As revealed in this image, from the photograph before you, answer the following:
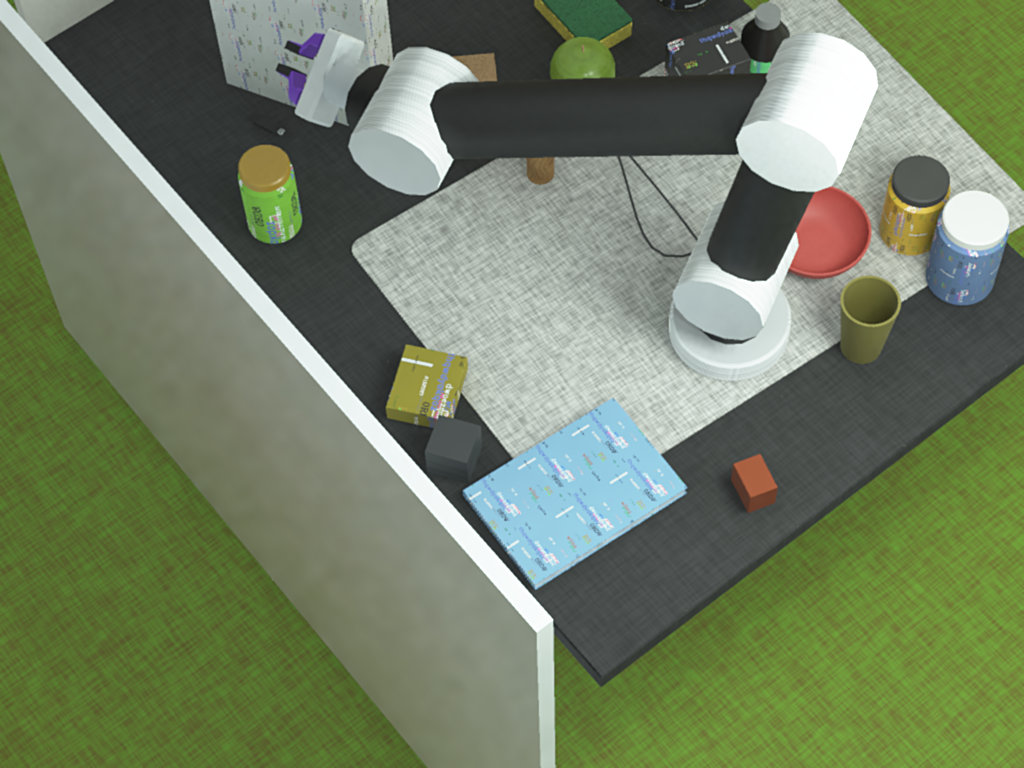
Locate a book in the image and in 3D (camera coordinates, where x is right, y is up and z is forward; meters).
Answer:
(574, 492), at (0.069, -0.119, 2.555)

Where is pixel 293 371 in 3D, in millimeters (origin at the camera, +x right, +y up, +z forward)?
(-225, 13, 2393)

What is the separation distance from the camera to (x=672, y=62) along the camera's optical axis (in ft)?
8.96

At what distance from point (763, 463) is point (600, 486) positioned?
7.11 inches

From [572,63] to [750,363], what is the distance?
17.45 inches

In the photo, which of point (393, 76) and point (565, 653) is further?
point (565, 653)

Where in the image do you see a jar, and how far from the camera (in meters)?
[914,204], 2.623 meters

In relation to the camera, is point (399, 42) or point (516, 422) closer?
point (516, 422)

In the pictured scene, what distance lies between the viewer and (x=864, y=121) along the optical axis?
2811 millimetres

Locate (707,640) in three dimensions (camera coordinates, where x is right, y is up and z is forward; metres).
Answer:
(0.265, -0.348, 3.147)

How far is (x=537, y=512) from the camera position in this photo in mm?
2544

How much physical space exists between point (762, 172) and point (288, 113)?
30.33 inches

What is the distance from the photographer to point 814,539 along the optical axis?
3.22m

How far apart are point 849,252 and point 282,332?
0.72 m

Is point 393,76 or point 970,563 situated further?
point 970,563

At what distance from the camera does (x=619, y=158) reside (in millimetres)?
2787

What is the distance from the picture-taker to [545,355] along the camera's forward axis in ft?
8.72

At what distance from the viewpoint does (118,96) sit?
2.86 meters

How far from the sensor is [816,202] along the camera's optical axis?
2733 millimetres
